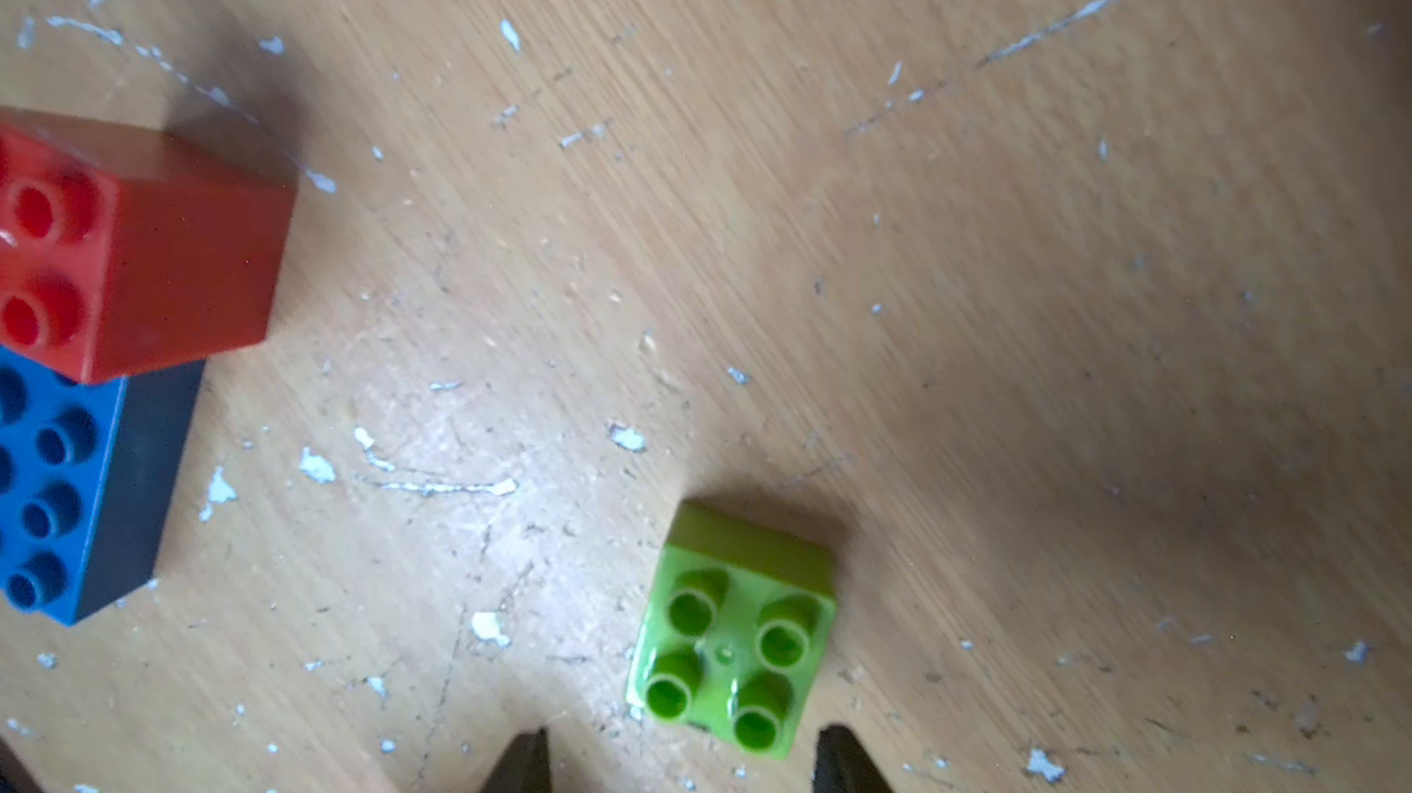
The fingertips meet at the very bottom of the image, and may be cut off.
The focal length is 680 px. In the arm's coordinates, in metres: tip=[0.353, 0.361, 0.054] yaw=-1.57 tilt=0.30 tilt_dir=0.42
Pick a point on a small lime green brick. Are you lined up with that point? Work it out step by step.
Small lime green brick: pixel (729, 630)
Where the gripper would land: (684, 671)
Gap right in the picture ≈ 0.007 m
Gap up in the picture ≈ 0.006 m
Picture right, in the arm's axes = (cos(yaw), sin(yaw)) = (cos(-1.57), sin(-1.57)) = (0.001, -1.000)
Picture up, in the arm's axes = (-sin(yaw), cos(yaw)) = (1.000, 0.001)
Move = gap right · picture right + gap up · picture up = 0.007 · (0.001, -1.000) + 0.006 · (1.000, 0.001) = (0.006, -0.007) m
Target = tip + move = (0.353, 0.361) + (0.006, -0.007) = (0.359, 0.354) m
Distance to move = √(0.006² + (-0.007)²) = 0.009 m
Lined up (within 0.02 m)? 0.009 < 0.02, so yes
